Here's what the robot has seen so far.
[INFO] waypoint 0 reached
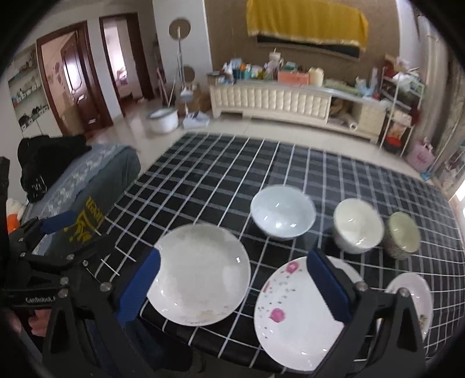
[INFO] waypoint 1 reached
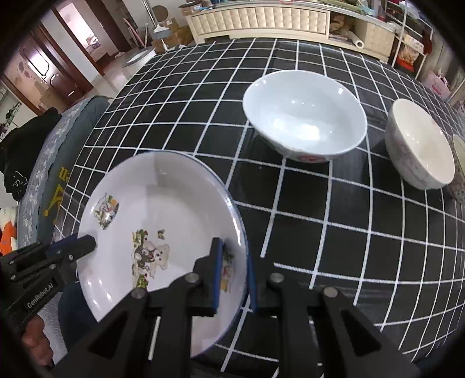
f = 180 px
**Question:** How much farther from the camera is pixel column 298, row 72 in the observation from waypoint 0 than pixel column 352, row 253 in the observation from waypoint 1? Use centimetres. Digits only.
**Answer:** 103.8

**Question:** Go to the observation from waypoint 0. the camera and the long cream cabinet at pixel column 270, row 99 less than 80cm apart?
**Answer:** no

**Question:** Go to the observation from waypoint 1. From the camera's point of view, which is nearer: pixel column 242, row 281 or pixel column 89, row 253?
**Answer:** pixel column 242, row 281

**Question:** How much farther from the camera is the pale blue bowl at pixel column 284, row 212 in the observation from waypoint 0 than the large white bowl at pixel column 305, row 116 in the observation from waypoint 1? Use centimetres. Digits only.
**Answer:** 16.8

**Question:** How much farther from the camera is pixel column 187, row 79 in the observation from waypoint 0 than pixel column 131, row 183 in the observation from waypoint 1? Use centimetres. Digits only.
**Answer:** 162.3

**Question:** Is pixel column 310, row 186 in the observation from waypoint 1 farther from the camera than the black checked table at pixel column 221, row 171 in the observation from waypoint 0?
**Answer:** no

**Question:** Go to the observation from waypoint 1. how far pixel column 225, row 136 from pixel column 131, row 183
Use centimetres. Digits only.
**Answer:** 11.7

